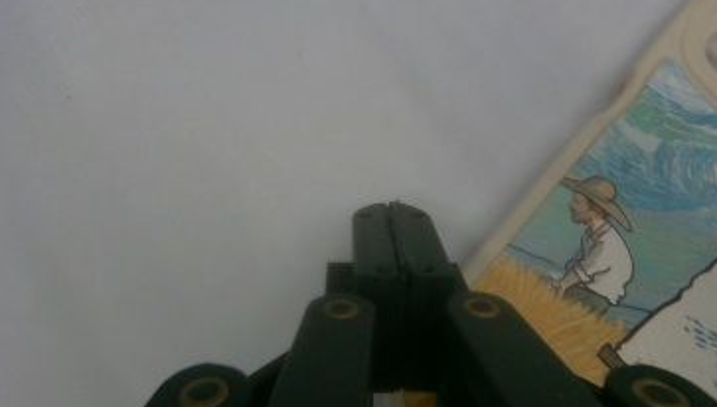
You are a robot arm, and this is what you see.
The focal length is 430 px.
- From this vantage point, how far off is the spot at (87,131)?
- Relative to the camera, the spot at (87,131) sits at a depth of 5.1 inches.
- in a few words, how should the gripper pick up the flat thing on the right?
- gently, by its edge
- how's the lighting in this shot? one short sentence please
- it's a bit dim and flat, with soft shadows.
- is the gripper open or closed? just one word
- closed
